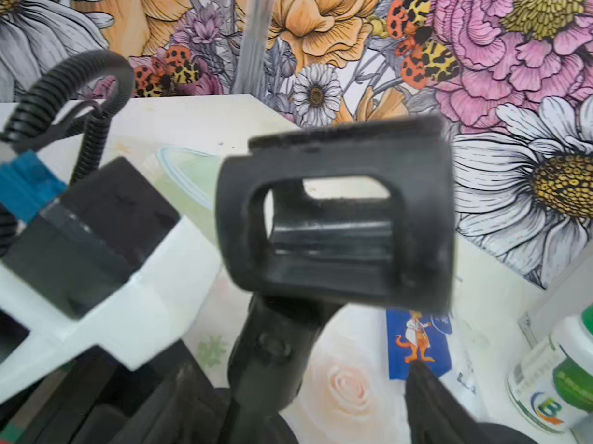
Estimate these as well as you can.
Query: Find: distance between gripper tips and the bottle at (584, 362).
Result: 25.8 centimeters
